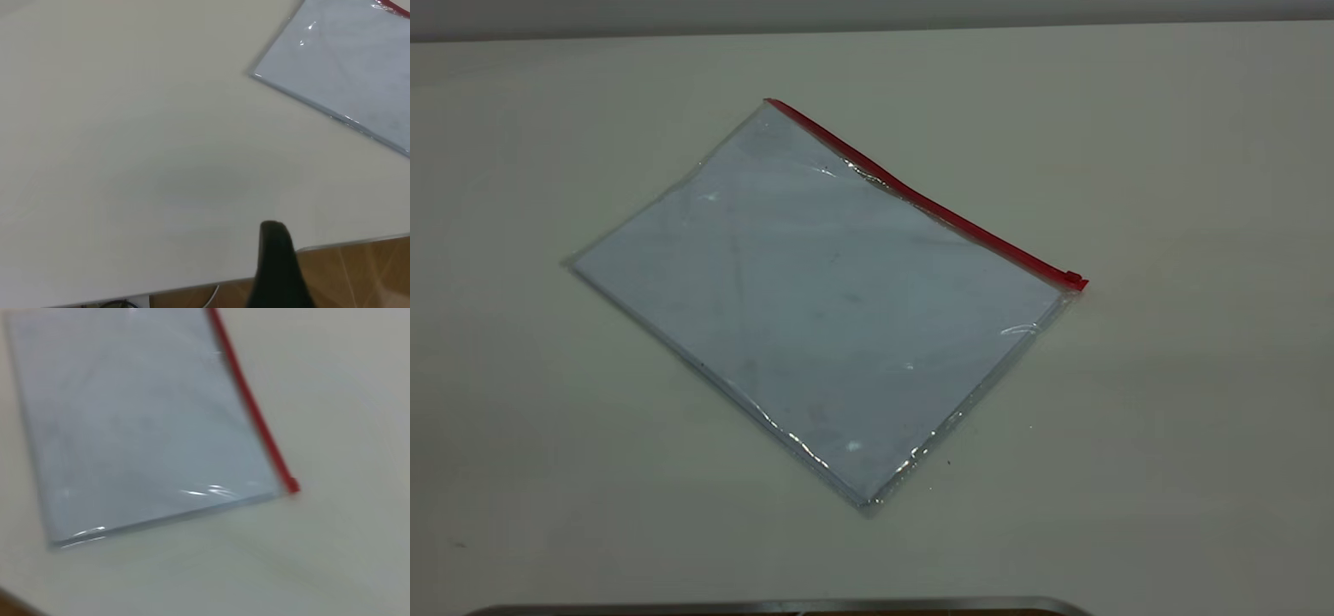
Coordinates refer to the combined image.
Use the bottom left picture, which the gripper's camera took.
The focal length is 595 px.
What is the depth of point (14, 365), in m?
0.63
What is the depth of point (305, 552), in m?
0.54
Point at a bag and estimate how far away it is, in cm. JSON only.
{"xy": [131, 416], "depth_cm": 60.6}
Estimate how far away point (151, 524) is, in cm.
54.3
